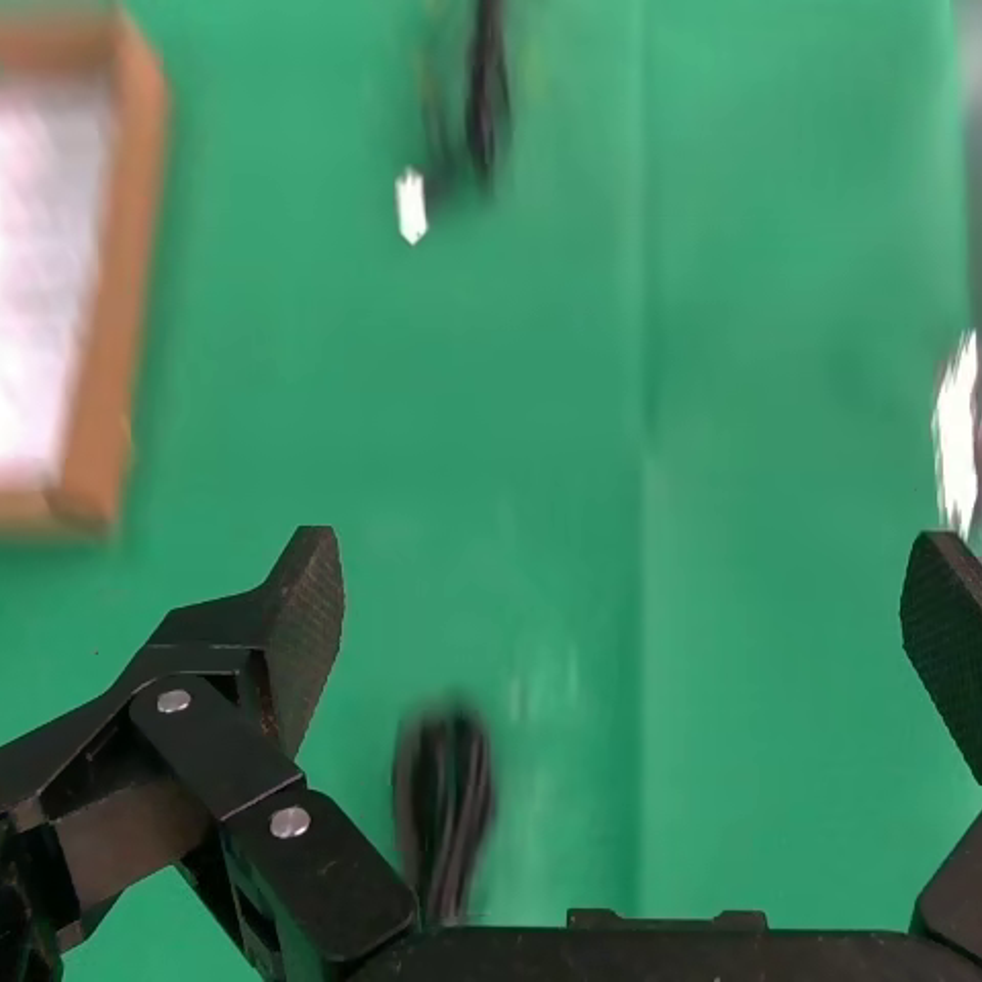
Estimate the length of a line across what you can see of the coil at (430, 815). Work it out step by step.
Actual span: about 4.0 cm
Edges: (393, 815), (492, 815)
Span in the image = 492 - 393 = 99 px
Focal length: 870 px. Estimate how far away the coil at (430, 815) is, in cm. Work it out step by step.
Depth = focal length * actual span / span in the image = 870 * 4.0 / 99 = 35.2 cm
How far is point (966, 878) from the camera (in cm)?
8.0
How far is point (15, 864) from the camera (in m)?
0.088
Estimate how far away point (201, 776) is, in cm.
9.3
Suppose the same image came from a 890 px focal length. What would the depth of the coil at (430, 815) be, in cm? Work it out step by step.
Depth = focal length * actual span / span in the image = 890 * 4.0 / 99 = 36.0 cm
